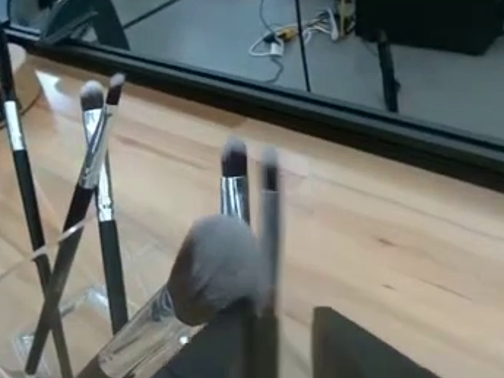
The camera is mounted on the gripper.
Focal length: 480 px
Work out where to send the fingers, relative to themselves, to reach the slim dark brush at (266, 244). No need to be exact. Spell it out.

left zero centimetres / up two centimetres / forward one centimetre

